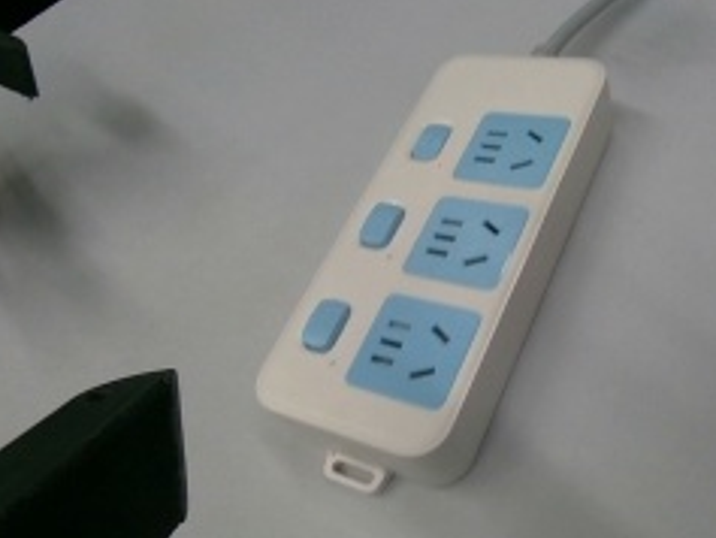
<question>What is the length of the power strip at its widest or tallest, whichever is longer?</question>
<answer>17.2 centimetres</answer>
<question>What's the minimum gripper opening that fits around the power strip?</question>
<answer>7.2 centimetres</answer>
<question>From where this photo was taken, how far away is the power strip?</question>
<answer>20.1 centimetres</answer>
